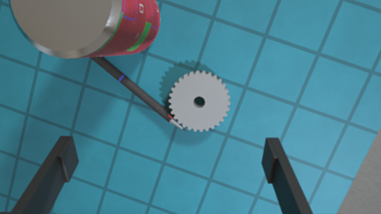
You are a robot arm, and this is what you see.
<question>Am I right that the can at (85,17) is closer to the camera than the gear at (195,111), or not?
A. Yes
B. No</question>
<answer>A.</answer>
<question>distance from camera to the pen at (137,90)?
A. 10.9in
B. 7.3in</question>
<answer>A.</answer>
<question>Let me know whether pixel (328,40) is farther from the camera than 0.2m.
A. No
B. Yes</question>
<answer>B.</answer>
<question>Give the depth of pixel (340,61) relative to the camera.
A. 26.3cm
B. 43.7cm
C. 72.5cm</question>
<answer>A.</answer>
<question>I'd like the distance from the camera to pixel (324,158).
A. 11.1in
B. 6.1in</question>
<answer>A.</answer>
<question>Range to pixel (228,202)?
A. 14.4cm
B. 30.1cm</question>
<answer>B.</answer>
